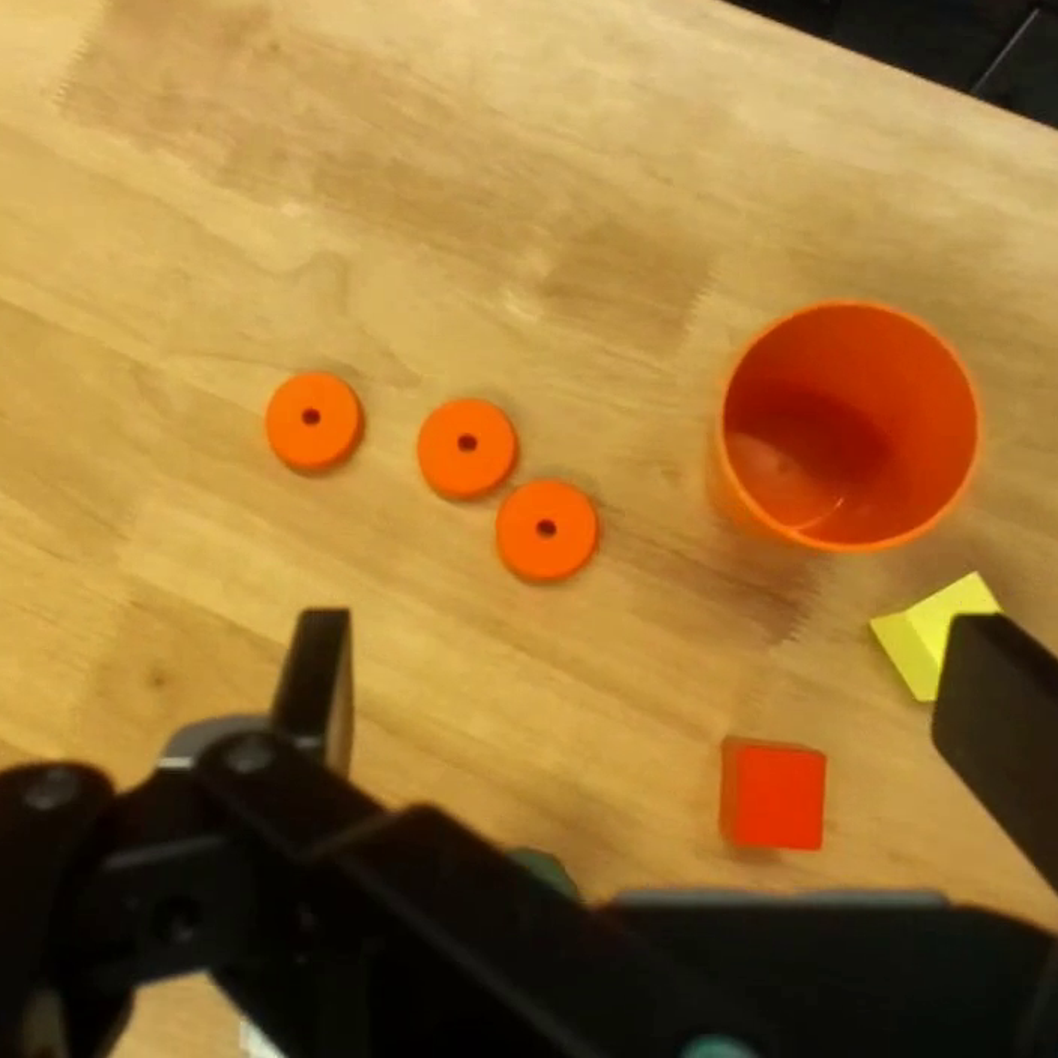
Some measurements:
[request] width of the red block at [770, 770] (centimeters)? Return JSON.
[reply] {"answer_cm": 3.3}
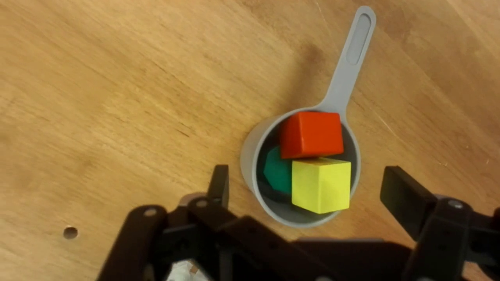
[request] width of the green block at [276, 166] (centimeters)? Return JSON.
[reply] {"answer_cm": 2.1}
